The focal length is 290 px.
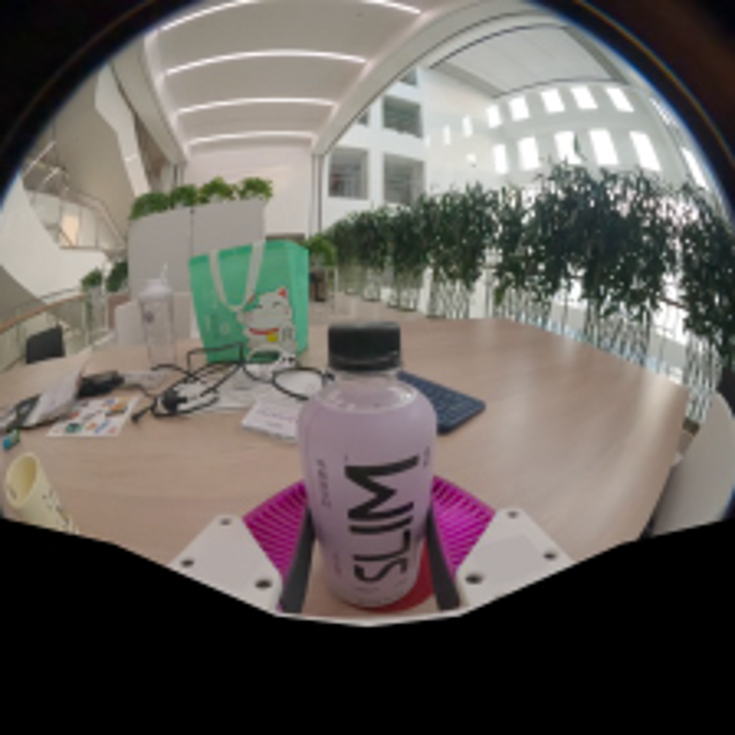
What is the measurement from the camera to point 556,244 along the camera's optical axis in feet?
5.308

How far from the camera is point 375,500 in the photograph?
0.098 metres

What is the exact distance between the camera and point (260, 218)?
2492 millimetres

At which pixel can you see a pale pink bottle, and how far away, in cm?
[365, 467], 9.6 cm

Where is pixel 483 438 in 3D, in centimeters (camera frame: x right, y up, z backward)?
(14.8, -9.3, -34.1)

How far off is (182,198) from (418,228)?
2745 mm

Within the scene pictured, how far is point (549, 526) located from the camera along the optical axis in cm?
18.6

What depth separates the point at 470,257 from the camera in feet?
8.551

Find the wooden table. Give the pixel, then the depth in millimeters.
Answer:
(543, 421), 374 millimeters

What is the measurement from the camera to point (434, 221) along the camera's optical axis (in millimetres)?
2805

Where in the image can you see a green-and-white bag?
(244, 306)

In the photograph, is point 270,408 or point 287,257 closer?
point 270,408

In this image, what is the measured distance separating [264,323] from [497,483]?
0.520 m

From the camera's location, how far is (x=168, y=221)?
82.32 inches

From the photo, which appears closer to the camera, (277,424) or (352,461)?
(352,461)

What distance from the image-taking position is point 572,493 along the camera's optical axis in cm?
21.8

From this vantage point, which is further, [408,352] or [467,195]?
[467,195]

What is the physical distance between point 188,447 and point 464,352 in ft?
2.210

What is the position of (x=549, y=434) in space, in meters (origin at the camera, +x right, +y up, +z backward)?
(0.254, -0.097, -0.337)

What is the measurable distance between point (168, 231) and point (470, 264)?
313.3 cm
